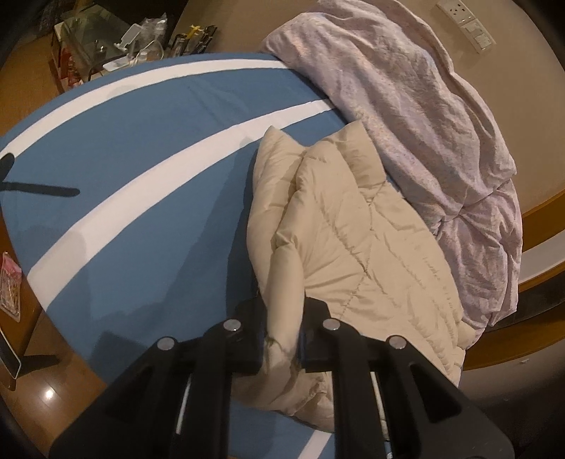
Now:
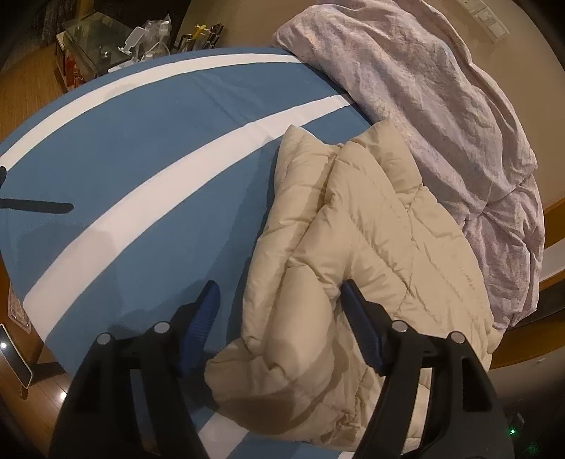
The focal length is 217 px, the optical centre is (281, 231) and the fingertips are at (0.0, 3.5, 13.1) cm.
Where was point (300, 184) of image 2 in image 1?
[277, 177]
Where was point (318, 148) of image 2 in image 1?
[293, 148]
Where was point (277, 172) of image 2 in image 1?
[255, 168]
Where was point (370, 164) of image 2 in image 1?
[335, 158]
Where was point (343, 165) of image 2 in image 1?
[310, 160]
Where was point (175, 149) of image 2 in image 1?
[167, 147]
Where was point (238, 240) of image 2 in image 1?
[213, 230]
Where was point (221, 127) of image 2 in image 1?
[208, 129]
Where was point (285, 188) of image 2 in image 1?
[265, 181]
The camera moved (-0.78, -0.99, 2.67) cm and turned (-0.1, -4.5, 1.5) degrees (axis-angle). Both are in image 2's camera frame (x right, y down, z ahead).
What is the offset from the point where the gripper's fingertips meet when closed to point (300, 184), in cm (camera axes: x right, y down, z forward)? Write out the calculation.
Same point in image 1: (277, 177)
Lens distortion: too large to triangulate
Depth ≈ 13.7 cm
Right of the camera = (x - centre x) * depth / focal length = (300 - 281) * 13.7 / 217 = 1.2 cm
Down from the camera = (y - centre y) * depth / focal length = (184 - 231) * 13.7 / 217 = -3.0 cm
Offset = (right, down, depth) - fingertips = (1.2, -3.0, 13.7) - (0.0, 3.5, 13.1) = (1.2, -6.5, 0.6) cm
If I closed now, would that point be between the fingertips? no
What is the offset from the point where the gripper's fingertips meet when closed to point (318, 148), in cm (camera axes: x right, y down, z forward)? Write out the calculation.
Same point in image 1: (293, 148)
Lens distortion: too large to triangulate
Depth ≈ 15.6 cm
Right of the camera ≈ 2.8 cm
Down from the camera ≈ -6.3 cm
Offset = (right, down, depth) - fingertips = (2.8, -6.3, 15.6) - (0.0, 3.5, 13.1) = (2.8, -9.8, 2.5) cm
If I closed now, would that point be between the fingertips? no
